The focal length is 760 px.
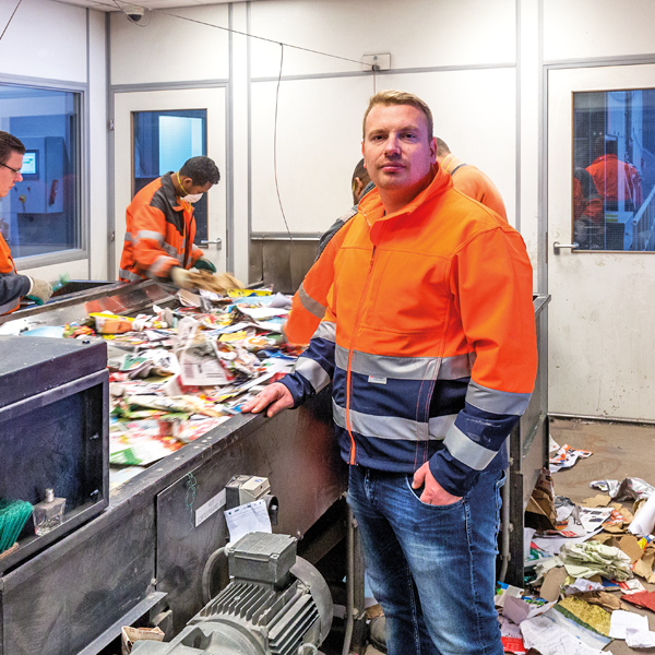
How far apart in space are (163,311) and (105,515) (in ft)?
7.00

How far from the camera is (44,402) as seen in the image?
3.67 ft

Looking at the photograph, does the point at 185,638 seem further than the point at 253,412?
No

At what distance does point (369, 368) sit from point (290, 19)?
14.4 ft

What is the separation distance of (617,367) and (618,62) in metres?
1.94

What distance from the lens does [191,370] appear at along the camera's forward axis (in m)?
2.34

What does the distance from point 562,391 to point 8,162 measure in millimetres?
3725

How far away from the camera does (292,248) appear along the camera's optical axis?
18.3 ft

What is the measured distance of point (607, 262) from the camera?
4.96 meters

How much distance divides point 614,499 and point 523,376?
2.63 metres

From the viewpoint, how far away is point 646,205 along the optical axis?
488 centimetres

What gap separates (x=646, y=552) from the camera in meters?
3.24

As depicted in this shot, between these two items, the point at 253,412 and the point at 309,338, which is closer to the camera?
the point at 253,412

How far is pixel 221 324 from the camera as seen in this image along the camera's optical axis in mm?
3227

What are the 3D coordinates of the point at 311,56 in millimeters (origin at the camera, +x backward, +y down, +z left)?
(-5430, -1926, 112)

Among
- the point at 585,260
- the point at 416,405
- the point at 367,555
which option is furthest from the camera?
the point at 585,260

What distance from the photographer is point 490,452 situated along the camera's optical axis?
1.58 m

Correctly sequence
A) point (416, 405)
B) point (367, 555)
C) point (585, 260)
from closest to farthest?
1. point (416, 405)
2. point (367, 555)
3. point (585, 260)

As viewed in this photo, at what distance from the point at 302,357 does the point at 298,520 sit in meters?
0.49

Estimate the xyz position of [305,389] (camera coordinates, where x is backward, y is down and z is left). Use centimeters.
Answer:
(-199, 16, 6)

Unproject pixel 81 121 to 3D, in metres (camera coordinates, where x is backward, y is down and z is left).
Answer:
(-5.73, -1.54, 1.84)

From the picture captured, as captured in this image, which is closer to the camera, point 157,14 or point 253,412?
point 253,412

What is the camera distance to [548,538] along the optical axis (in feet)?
11.3
